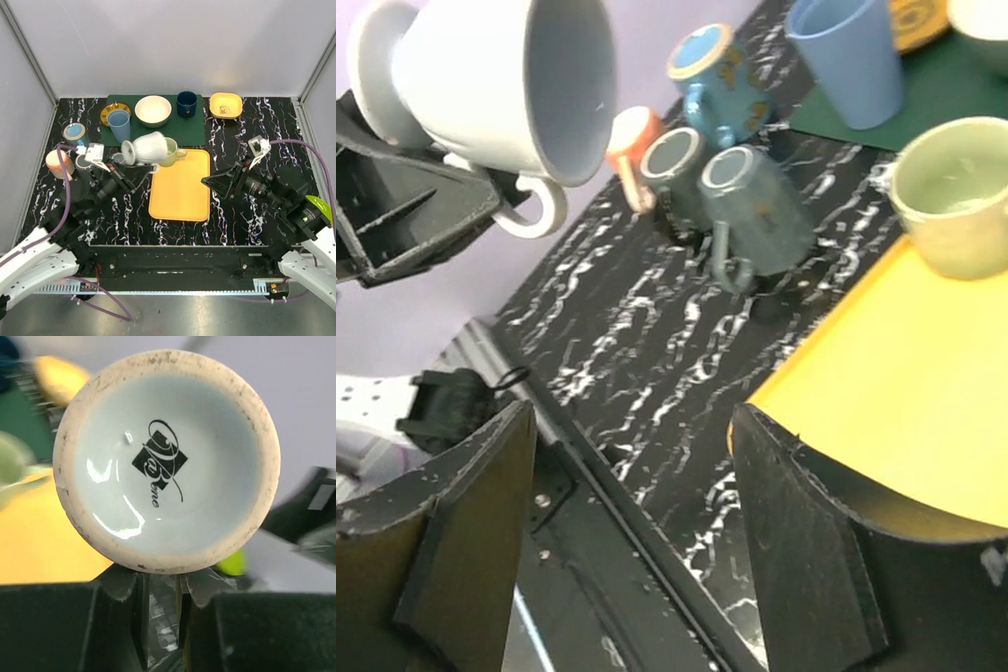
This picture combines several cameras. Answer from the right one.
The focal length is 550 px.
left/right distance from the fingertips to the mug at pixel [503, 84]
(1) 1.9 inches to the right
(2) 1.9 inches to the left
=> (2)
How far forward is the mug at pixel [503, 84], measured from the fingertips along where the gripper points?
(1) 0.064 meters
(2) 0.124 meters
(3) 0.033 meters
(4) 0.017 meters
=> (2)
